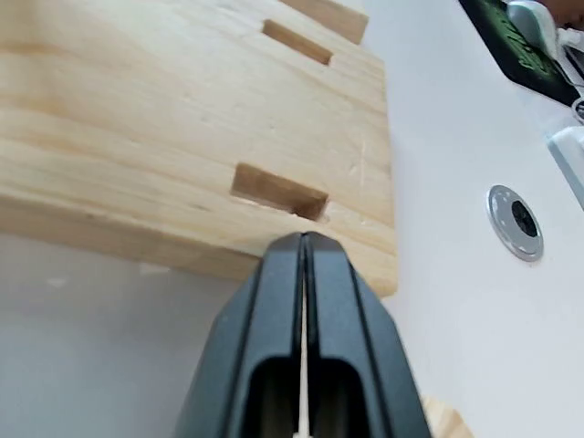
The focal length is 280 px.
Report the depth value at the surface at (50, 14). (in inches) 3.6 inches
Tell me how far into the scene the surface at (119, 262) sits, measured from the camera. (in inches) 3.4 inches
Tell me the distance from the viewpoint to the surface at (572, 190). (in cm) 25.1 centimetres
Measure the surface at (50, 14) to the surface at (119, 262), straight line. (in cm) 8.8 centimetres
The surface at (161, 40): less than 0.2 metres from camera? yes
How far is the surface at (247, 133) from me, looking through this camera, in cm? 10.4 centimetres
